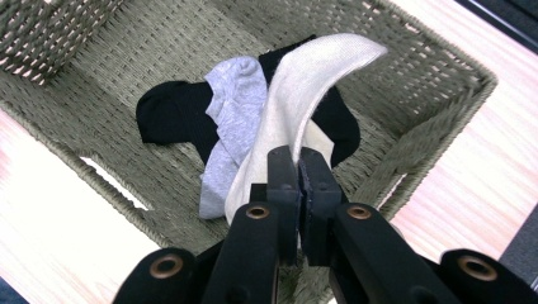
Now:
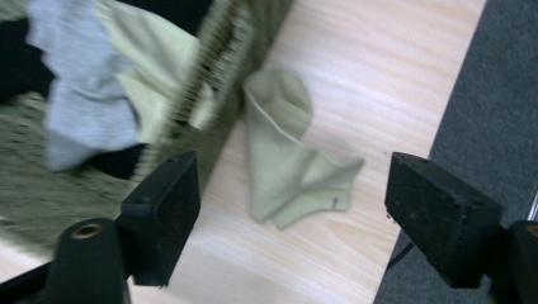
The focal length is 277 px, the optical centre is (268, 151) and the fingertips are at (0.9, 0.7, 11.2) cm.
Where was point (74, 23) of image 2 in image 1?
[241, 104]
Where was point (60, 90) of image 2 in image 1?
[225, 159]
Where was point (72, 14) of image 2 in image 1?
[241, 96]
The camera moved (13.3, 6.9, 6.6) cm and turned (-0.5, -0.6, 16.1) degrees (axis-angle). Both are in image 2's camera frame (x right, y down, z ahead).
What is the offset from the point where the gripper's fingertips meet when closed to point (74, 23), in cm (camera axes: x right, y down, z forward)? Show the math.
Match in image 1: (241, 104)
Lens distortion: small
Without the rotation = (241, 104) rotated by (0.5, 0.6, -16.1) degrees = (232, 111)
Disparity in x = 232 - 74 = 158 px
Pixels from centre = 232 - 268 = -36 px
Depth = (focal length * move right - pixels from centre * move ahead) / disparity = (277 * 13.3 - (-36) * 6.6) / 158 = (3684.1 - (-237.6)) / 158 = 3921.7 / 158 = 24.8 cm
Right of the camera: about -17.6 cm
Down from the camera: about -11.7 cm
From the fingertips = (right, down, depth) - fingertips = (-17.6, -11.7, 24.8) - (0.9, 0.7, 11.2) = (-18.5, -12.4, 13.6) cm
Between the fingers? no
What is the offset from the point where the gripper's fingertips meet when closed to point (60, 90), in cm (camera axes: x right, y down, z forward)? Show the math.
Match in image 1: (225, 159)
Lens distortion: small
Without the rotation = (225, 159) rotated by (0.5, 0.6, -16.1) degrees = (232, 168)
Disparity in x = 232 - 60 = 172 px
Pixels from centre = 232 - 268 = -36 px
Depth = (focal length * move right - pixels from centre * move ahead) / disparity = (277 * 13.3 - (-36) * 6.6) / 172 = (3684.1 - (-237.6)) / 172 = 3921.7 / 172 = 22.8 cm
Right of the camera: about -17.4 cm
Down from the camera: about -5.1 cm
From the fingertips = (right, down, depth) - fingertips = (-17.4, -5.1, 22.8) - (0.9, 0.7, 11.2) = (-18.3, -5.8, 11.6) cm
Between the fingers? no
